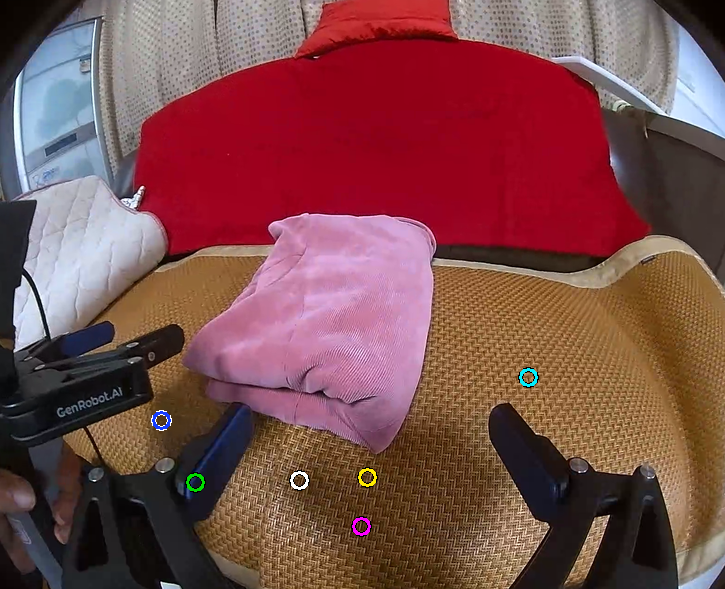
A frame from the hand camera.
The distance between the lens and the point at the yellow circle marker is 20.1 centimetres.
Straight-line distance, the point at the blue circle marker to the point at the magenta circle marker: 24.8 centimetres.
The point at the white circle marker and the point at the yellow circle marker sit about 5.8 centimetres from each other.
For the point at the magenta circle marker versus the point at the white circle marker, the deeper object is the point at the white circle marker.
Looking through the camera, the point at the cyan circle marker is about 26.0 centimetres away.
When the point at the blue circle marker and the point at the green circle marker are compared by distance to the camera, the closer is the point at the green circle marker.
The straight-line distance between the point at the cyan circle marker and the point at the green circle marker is 30.2 centimetres.
